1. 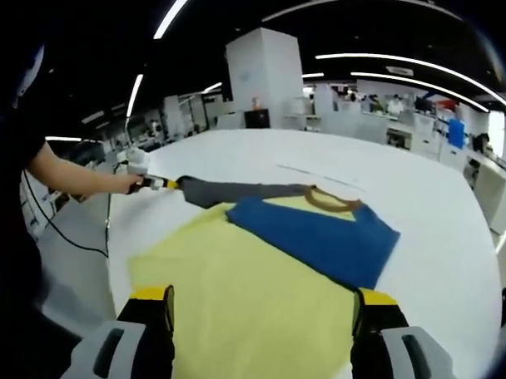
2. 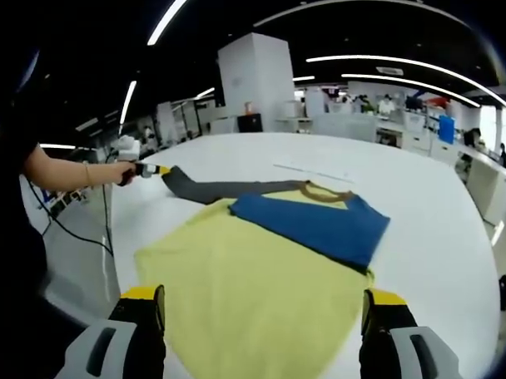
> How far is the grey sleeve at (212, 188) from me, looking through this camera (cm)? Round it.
Around 52 cm.
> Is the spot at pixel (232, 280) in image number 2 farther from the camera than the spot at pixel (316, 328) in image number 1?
Yes.
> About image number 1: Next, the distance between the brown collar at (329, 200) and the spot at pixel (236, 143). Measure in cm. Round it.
Around 80 cm.
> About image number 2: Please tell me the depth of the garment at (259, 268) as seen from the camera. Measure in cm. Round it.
Around 23 cm.
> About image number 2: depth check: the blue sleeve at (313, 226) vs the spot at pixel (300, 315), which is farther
The blue sleeve at (313, 226).
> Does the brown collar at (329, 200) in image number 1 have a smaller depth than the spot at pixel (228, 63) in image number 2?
Yes.
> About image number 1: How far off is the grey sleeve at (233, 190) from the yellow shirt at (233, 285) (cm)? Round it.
Around 28 cm.
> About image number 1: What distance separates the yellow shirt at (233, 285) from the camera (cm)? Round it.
Around 21 cm.
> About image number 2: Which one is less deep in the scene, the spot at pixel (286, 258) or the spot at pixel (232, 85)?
The spot at pixel (286, 258).
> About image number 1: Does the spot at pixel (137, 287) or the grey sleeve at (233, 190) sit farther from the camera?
The grey sleeve at (233, 190).
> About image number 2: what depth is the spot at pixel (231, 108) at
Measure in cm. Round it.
Around 330 cm.
